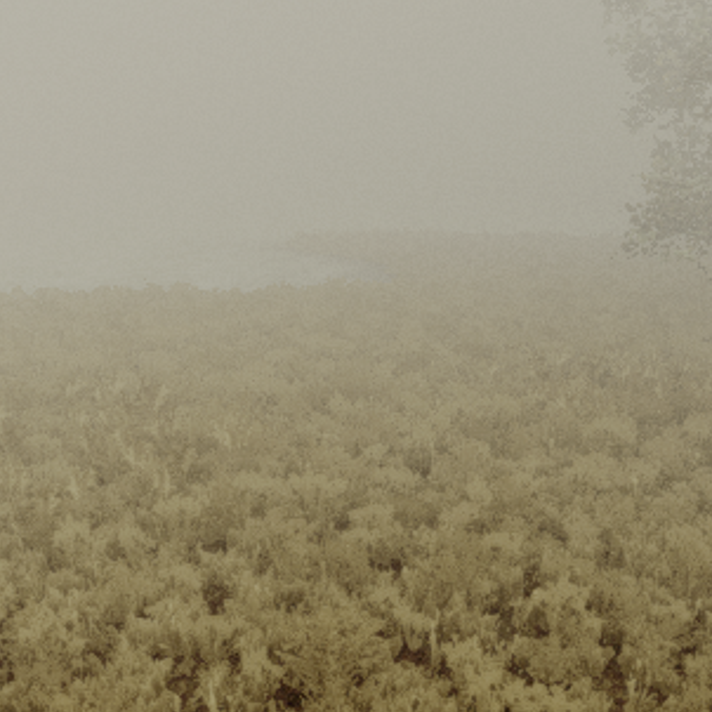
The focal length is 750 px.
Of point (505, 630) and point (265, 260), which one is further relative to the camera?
point (265, 260)

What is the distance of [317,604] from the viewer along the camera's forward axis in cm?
686

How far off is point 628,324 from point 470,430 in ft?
30.5

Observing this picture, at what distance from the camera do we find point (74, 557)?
7291mm

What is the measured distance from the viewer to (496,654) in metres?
6.93

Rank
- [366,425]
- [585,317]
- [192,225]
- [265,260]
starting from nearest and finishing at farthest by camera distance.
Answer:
[366,425] < [585,317] < [265,260] < [192,225]

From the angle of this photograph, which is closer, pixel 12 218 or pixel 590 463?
pixel 590 463

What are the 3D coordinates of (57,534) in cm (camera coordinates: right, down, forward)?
(-301, 179, 710)

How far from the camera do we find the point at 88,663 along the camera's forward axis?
6.01 meters

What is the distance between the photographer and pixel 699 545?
7.77 metres

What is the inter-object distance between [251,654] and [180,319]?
13.4m

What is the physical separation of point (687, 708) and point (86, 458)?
730 centimetres

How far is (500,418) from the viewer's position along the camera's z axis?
1252cm

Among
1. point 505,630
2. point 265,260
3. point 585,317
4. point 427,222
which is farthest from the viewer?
point 427,222

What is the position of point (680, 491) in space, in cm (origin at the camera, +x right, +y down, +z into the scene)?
(404, 178, 1032)

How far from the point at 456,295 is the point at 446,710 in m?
18.7

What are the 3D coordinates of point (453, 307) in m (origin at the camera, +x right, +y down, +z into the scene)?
(2.57, -1.28, 22.06)

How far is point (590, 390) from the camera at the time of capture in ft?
42.8

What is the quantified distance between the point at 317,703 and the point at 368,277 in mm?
24912

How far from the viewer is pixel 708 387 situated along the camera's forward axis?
46.6 ft

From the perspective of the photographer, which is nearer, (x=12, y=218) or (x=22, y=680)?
(x=22, y=680)
